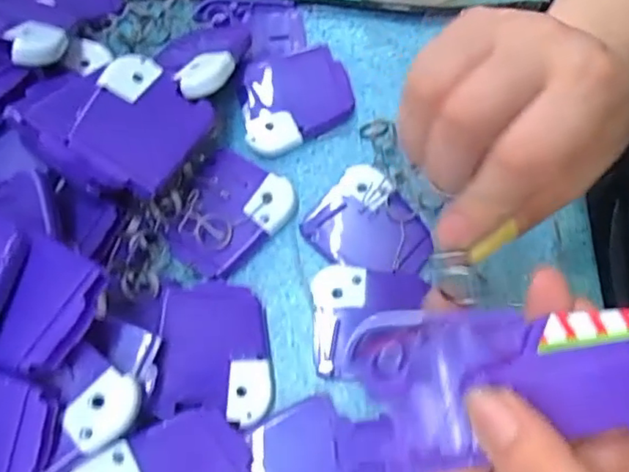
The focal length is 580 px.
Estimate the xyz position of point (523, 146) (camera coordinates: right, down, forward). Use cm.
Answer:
(6.3, -2.7, 16.6)

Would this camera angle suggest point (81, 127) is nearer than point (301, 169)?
Yes

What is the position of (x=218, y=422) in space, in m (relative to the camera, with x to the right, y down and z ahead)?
(-0.040, 0.078, 0.254)

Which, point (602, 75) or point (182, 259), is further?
point (182, 259)

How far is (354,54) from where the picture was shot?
329 millimetres

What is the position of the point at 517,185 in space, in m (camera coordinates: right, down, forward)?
(0.062, -0.015, 0.170)

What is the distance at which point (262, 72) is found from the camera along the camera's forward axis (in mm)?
314

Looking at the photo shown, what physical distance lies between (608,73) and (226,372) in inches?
7.73

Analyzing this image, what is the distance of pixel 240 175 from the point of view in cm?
30.4

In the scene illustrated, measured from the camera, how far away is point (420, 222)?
0.289 m

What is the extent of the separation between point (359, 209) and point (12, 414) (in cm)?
16.9

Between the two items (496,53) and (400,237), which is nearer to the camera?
(496,53)

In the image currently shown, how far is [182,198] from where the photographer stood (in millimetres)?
285

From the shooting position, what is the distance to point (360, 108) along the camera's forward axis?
0.323 meters

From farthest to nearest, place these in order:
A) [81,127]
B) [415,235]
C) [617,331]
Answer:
[415,235] > [81,127] > [617,331]

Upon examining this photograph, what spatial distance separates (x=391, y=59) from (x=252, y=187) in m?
0.112

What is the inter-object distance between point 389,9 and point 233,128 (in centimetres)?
11.4

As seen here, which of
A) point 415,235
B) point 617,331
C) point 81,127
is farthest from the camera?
point 415,235

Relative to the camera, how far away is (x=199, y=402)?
0.258 m

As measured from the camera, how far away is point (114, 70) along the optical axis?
272 millimetres

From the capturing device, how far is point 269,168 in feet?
1.006

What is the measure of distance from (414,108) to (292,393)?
0.155 meters

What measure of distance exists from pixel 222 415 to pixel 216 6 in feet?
0.756
